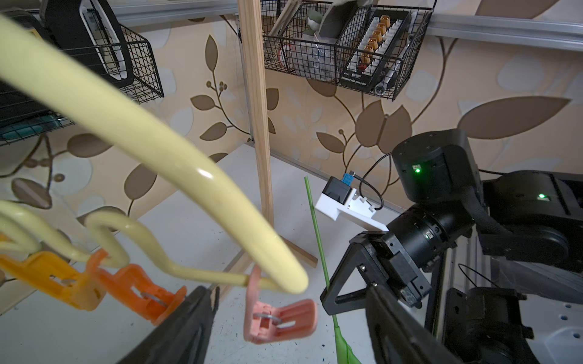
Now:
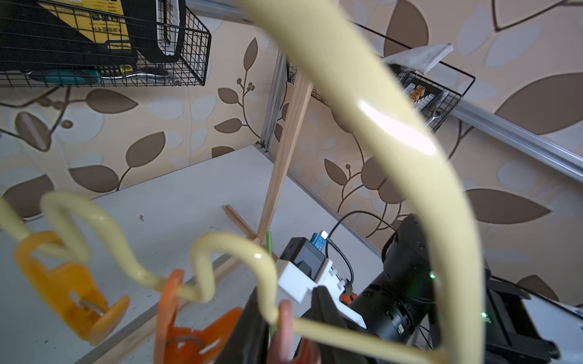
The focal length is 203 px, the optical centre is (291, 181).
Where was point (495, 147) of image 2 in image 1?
[487, 52]
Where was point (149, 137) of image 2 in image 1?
[140, 166]
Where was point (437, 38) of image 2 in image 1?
out of view
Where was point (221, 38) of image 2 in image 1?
[175, 47]
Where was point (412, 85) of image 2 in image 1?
[376, 20]
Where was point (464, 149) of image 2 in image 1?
[453, 68]
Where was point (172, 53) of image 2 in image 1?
[125, 74]
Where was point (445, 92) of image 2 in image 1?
[413, 12]
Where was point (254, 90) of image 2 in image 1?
[228, 88]
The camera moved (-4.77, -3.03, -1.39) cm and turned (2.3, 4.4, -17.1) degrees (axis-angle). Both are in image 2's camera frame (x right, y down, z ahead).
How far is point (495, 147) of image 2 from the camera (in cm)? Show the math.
In image 1: (487, 52)
Lens distortion: small, but non-square pixels can throw off triangulation
Depth: about 43.3 cm
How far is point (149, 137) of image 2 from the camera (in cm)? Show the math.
In image 1: (140, 166)
Lens distortion: small
Corrected for the turn = (140, 166) rotated by (-2.3, -4.4, 17.1) degrees = (126, 125)
Disparity in x = 126 - 149 = -23 px
Pixels from centre = 126 - 291 = -165 px
Depth = (focal length * move right - pixels from centre * move ahead) / disparity = (203 * (-4.77) - (-165) * (-1.39)) / (-23) = (-968.31 - 229.35) / (-23) = -1197.66 / (-23) = 52.1 cm
